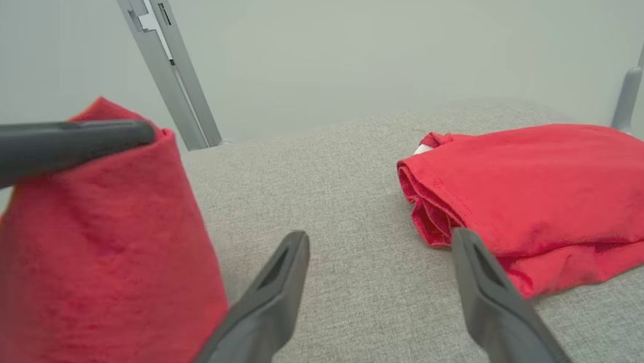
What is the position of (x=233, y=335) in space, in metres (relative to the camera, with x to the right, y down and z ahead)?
(-0.018, 0.031, 0.072)

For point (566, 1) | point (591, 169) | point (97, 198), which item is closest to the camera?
point (97, 198)

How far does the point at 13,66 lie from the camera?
0.69 m

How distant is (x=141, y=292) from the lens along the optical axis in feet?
0.46

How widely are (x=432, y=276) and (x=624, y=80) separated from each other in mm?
905

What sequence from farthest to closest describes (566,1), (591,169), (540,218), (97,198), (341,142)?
(566,1) → (341,142) → (591,169) → (540,218) → (97,198)

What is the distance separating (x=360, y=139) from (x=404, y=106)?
0.43 meters

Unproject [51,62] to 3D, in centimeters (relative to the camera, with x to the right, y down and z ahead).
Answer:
(-47.3, -20.7, 69.2)

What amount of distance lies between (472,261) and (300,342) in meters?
0.14

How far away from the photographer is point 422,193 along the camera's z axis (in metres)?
0.23

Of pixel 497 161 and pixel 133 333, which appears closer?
pixel 133 333

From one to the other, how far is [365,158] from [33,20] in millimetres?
653

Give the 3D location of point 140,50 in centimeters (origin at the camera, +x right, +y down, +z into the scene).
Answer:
(-32.1, -23.1, 69.7)

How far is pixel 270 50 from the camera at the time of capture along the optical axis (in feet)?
2.34

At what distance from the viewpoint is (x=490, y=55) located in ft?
2.41

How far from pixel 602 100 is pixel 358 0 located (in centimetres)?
63.2

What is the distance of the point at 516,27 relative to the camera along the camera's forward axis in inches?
27.84

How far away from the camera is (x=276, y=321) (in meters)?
0.08

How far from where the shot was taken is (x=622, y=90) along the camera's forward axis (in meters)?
0.79

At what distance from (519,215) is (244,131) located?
26.53 inches

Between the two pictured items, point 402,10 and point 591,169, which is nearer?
point 591,169

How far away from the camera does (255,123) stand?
788 mm

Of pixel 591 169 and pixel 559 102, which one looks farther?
pixel 559 102
